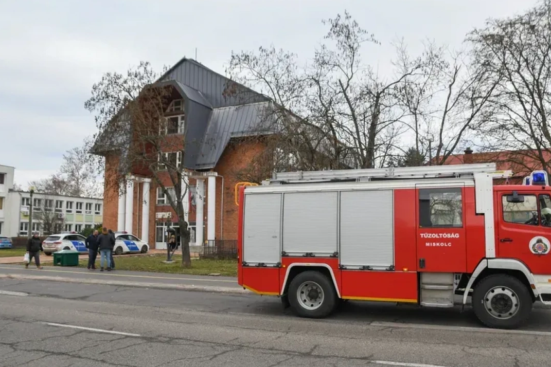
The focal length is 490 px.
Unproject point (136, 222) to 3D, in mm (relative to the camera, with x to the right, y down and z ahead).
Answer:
(-12295, 3478, 43751)

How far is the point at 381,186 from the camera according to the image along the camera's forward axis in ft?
30.6

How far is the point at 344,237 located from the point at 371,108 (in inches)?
536

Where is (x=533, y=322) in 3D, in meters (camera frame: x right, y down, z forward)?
(4.78, 2.56, 9.17)

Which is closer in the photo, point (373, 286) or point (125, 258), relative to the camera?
point (373, 286)

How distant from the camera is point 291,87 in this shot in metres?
22.7

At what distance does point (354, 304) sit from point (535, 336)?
4.28 meters

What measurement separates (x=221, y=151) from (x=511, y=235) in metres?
31.4

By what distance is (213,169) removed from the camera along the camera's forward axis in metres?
39.9

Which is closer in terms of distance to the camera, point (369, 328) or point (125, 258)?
point (369, 328)

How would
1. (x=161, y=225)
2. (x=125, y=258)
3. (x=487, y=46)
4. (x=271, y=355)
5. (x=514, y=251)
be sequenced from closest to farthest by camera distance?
1. (x=271, y=355)
2. (x=514, y=251)
3. (x=487, y=46)
4. (x=125, y=258)
5. (x=161, y=225)

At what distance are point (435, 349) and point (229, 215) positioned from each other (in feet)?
107

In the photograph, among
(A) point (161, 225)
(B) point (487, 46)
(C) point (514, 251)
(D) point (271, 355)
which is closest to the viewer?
(D) point (271, 355)

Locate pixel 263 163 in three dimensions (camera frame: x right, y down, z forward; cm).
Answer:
(-54, -92, 2235)

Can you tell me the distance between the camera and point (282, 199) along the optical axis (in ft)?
32.9

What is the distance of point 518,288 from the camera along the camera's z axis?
27.6 feet

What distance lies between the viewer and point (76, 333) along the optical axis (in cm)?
817

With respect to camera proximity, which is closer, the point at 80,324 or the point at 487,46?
the point at 80,324

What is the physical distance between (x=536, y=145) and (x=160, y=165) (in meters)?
17.6

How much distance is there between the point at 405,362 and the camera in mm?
6364

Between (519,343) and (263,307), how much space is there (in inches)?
217

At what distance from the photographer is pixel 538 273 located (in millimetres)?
8352

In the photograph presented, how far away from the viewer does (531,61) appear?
887 inches
